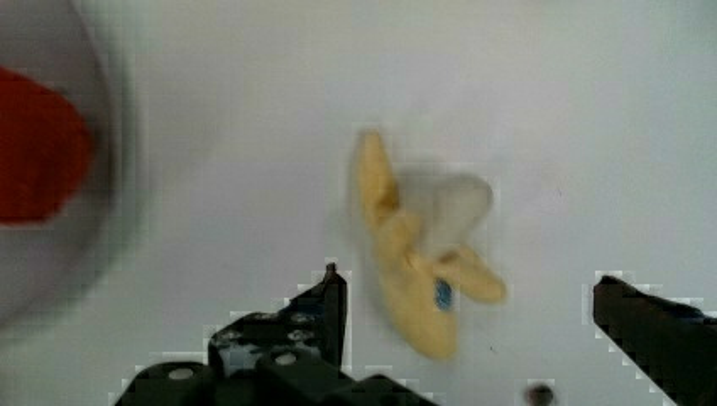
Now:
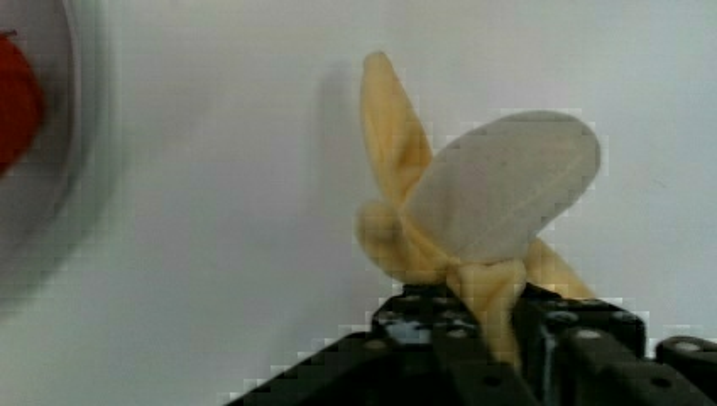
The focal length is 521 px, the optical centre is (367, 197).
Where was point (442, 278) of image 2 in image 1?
moved
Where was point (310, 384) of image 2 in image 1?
on the gripper
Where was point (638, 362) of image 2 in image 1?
on the gripper
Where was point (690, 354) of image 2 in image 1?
on the gripper
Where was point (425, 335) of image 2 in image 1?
on the gripper
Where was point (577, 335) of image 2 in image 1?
on the gripper
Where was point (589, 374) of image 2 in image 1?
on the gripper
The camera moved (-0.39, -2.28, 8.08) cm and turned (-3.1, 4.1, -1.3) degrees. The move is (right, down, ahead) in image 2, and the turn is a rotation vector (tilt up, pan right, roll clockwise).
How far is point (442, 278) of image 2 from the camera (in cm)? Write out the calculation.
In image 1: it moved, so can't triangulate
Depth by eye: about 16.0 cm
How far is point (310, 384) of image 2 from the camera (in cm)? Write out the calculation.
In image 1: it moves with the camera, so can't triangulate
Depth by eye: about 9.3 cm
